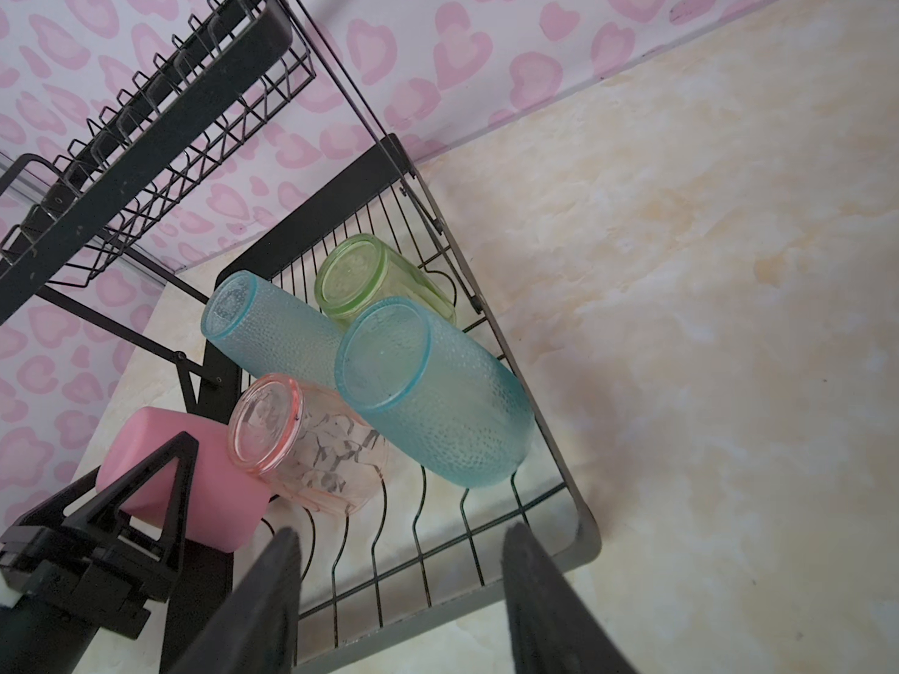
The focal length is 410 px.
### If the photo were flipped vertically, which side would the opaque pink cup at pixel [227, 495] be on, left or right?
Left.

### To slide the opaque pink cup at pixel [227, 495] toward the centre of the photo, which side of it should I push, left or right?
Left.

